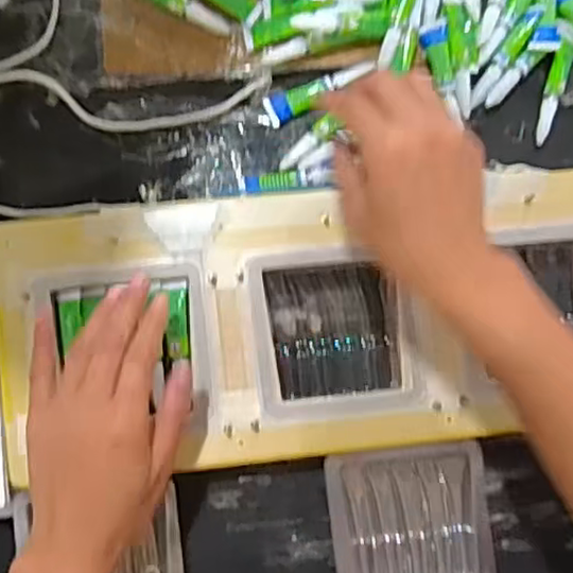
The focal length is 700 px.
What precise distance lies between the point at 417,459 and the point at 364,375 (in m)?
0.068

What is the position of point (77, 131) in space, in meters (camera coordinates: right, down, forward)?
(-0.146, -0.108, 0.495)

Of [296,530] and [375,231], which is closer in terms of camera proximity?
[375,231]

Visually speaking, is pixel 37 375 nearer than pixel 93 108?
Yes

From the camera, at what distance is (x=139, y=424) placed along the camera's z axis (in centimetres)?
37.4

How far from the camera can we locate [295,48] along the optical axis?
49.1 centimetres

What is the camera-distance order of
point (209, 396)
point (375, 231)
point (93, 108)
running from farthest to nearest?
1. point (93, 108)
2. point (209, 396)
3. point (375, 231)

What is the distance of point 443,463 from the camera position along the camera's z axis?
461 mm

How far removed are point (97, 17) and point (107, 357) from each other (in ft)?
0.835

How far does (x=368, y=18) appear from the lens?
0.496 metres

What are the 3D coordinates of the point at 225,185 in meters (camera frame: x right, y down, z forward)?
(-0.043, -0.070, 0.492)

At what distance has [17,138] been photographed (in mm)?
493

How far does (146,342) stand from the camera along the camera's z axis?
1.292ft

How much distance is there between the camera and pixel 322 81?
49.8cm

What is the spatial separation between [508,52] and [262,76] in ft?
0.574

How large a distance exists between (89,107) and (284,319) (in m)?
0.200

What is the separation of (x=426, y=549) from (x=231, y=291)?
0.708ft

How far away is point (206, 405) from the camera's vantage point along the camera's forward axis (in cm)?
44.1

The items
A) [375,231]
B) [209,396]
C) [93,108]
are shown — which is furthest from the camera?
[93,108]

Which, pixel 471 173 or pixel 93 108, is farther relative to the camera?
pixel 93 108

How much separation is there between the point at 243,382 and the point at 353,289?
0.312ft

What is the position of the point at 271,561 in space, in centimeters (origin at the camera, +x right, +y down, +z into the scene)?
(-1.1, 18.9, 47.1)

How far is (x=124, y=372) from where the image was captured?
1.252ft
